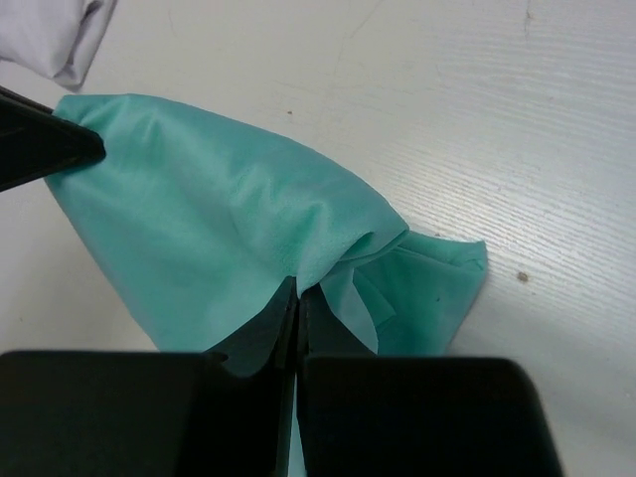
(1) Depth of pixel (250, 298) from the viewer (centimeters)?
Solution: 18.0 centimeters
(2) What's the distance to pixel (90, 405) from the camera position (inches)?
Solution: 1.2 inches
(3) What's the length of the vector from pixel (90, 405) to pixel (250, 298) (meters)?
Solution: 0.150 meters
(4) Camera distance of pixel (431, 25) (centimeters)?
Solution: 26.6 centimeters
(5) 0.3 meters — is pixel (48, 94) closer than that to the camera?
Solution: no
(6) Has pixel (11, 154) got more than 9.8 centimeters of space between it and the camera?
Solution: yes
